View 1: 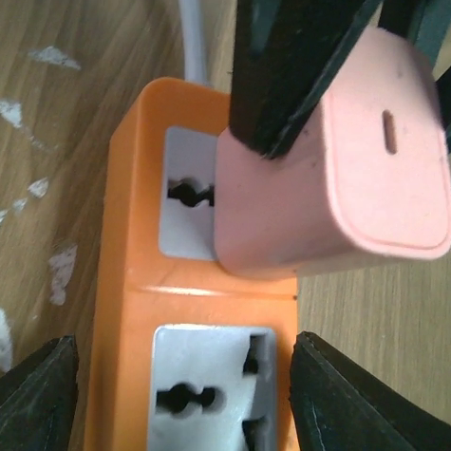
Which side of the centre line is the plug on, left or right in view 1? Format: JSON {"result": "right"}
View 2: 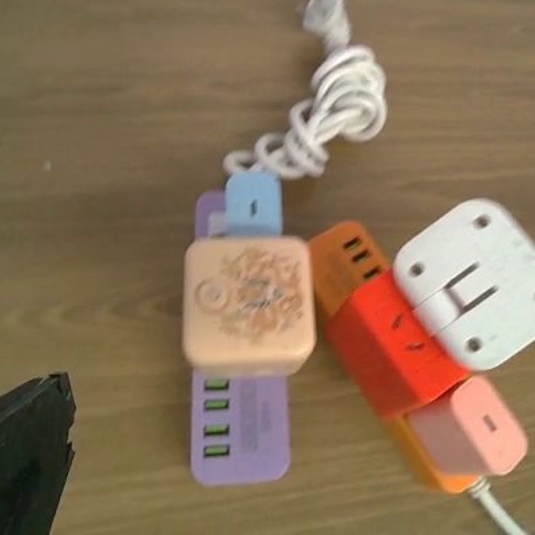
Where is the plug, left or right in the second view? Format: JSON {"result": "right"}
